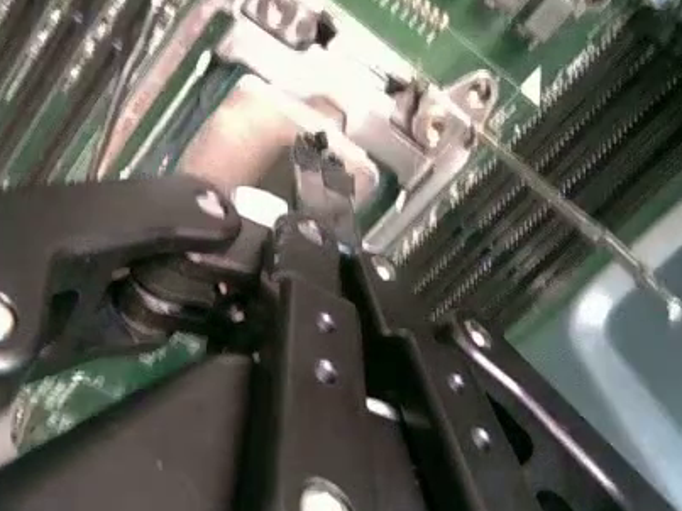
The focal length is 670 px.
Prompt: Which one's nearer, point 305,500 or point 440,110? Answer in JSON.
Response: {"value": "point 305,500"}

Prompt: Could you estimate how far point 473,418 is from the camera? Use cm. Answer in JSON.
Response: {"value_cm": 9.1}

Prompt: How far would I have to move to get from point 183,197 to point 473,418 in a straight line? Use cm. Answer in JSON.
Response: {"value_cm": 5.5}

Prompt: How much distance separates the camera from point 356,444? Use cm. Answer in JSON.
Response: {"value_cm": 7.6}

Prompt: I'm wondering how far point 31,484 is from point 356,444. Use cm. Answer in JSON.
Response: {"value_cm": 3.4}

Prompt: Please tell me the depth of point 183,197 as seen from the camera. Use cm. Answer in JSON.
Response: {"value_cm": 10.8}

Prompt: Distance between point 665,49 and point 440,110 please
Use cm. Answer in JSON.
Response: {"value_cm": 5.1}

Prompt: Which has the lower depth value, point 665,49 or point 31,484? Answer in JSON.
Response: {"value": "point 31,484"}

